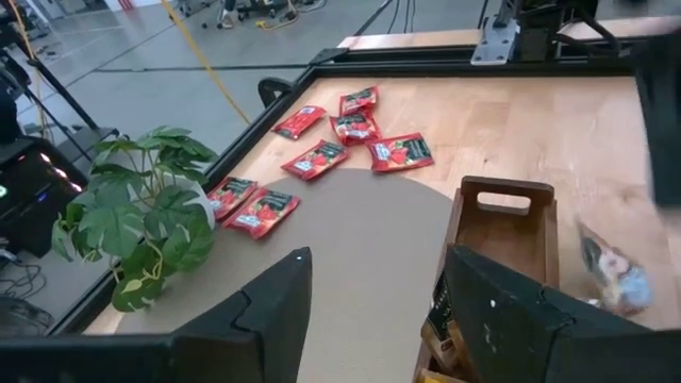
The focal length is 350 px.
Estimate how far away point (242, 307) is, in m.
0.066
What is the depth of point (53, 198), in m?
2.025
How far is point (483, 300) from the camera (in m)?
0.080
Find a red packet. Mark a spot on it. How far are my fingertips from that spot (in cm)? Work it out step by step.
Where the fingertips would meet: at (375, 255), depth ≈ 11.0 cm
Red packet: at (327, 153), depth ≈ 46.4 cm
Ahead = object depth - fingertip depth = 46.4 - 11.0 = 35.4 cm
Right of the fingertips ≈ -3.2 cm
Down from the fingertips ≈ -7.4 cm
Total distance = sqrt(ahead^2 + right^2 + down^2) = sqrt(35.4^2 + (-3.2)^2 + (-7.4)^2) = 36.3 cm
